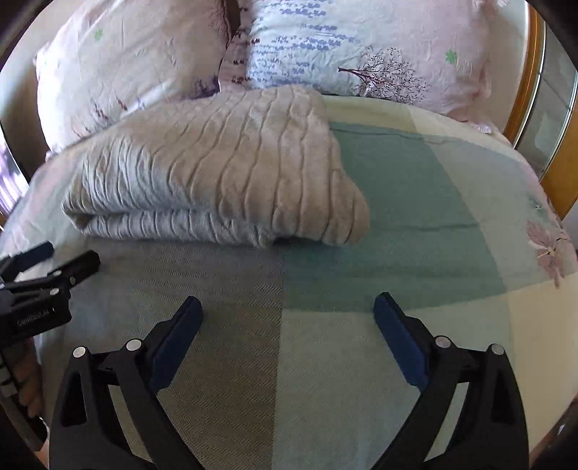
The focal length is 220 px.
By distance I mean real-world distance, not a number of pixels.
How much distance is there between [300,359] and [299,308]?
26 mm

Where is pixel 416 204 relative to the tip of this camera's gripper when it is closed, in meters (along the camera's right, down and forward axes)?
(0.096, -0.061, 0.019)

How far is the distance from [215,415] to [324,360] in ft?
0.20

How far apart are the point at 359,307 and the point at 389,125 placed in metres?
0.22

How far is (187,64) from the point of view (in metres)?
0.24

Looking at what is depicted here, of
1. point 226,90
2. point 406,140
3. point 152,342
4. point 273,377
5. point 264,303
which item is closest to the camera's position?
point 152,342

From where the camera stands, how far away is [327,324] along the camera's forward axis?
103mm

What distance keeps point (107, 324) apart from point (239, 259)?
3.98 inches

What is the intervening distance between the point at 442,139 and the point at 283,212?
0.868 feet

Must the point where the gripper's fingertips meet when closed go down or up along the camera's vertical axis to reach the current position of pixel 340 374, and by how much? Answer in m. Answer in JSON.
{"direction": "down", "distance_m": 0.028}

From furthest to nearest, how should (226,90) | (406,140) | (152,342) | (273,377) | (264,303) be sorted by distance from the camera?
(226,90) > (406,140) > (264,303) > (273,377) > (152,342)

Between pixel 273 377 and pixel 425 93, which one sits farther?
pixel 425 93

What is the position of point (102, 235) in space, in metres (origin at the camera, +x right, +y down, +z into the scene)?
(-0.160, 0.000, 0.141)

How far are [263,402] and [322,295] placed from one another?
63mm

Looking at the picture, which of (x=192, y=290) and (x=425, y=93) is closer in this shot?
(x=192, y=290)

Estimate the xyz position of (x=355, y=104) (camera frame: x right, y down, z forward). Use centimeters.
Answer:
(9.3, -18.2, 26.1)

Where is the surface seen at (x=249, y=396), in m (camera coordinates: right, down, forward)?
(-0.018, 0.075, 0.083)

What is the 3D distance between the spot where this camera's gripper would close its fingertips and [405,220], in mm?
93

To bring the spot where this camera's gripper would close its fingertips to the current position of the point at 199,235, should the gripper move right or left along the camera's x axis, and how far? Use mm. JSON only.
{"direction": "left", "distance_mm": 56}

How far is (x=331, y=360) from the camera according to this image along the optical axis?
0.09 meters

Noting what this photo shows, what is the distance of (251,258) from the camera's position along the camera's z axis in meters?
0.13

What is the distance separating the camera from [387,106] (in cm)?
26.0

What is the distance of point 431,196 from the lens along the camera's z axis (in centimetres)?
15.4

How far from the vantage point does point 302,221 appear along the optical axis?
10.0 centimetres

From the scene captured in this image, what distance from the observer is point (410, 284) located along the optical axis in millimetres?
112

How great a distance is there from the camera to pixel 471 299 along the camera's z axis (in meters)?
0.10

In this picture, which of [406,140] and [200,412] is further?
[406,140]
